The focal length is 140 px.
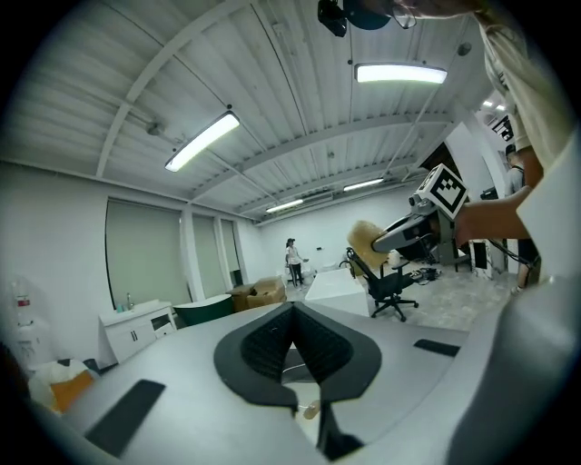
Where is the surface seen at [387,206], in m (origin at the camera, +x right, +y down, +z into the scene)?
(3.327, -0.967, 4.110)

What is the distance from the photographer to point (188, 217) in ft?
8.861

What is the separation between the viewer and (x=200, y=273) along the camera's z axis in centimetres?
277.9

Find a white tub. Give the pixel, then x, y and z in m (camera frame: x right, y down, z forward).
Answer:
[331,283], at (0.656, 0.784, 2.063)

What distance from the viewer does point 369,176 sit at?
369.8 centimetres

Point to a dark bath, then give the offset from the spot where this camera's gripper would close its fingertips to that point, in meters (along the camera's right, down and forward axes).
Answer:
(204, 309), offset (-1.402, 1.161, 1.746)

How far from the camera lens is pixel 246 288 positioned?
10.005ft

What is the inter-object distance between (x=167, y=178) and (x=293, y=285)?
434.5 cm

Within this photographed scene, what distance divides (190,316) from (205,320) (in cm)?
26.0

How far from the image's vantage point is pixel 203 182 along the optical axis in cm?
247.9

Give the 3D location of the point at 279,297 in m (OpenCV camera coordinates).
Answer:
(-0.249, 1.379, 2.843)

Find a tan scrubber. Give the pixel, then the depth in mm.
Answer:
[365, 241], 243 mm

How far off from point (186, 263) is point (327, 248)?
13.554 ft

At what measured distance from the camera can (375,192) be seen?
4.247 meters

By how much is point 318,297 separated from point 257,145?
95.76 inches

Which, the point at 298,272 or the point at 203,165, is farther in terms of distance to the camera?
the point at 298,272

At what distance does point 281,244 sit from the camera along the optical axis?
5195mm

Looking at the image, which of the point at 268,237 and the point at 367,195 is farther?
the point at 268,237

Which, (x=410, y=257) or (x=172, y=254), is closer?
(x=410, y=257)

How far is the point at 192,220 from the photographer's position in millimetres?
2777
